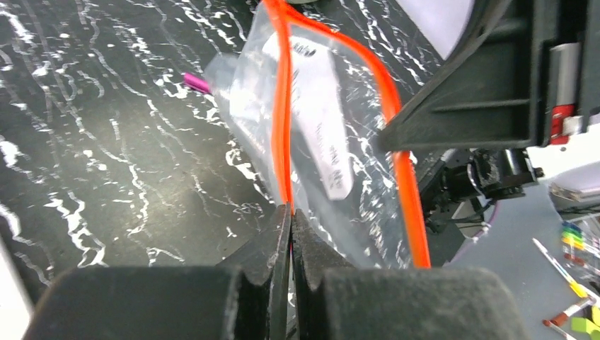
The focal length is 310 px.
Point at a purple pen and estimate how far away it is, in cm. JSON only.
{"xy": [192, 81], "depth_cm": 40.8}
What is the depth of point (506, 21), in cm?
15.5
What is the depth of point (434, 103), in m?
0.179
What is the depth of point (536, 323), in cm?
54.8
